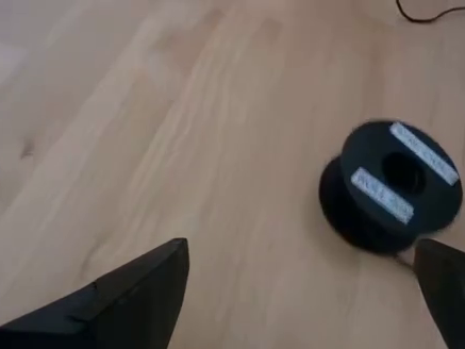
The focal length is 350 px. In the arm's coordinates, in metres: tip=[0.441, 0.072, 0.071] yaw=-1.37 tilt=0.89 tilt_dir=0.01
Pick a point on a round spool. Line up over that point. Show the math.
Round spool: pixel (386, 150)
Going straight down, the gripper lands at: (260, 301)
Offset right in the image ≈ 0.059 m
Offset up in the image ≈ 0.072 m
Image right, in the arm's axes = (cos(yaw), sin(yaw)) = (cos(-1.37), sin(-1.37)) = (0.199, -0.980)
Image up, in the arm's axes = (-sin(yaw), cos(yaw)) = (0.980, 0.199)
Move = offset right · image right + offset up · image up = 0.059 · (0.199, -0.980) + 0.072 · (0.980, 0.199) = (0.082, -0.043) m
Goal = tip + move = (0.441, 0.072) + (0.082, -0.043) = (0.523, 0.029) m
Distance to move = √(0.082² + (-0.043)²) = 0.093 m
Lined up before the move (within 0.02 m)? 0.093 ≥ 0.02, so no
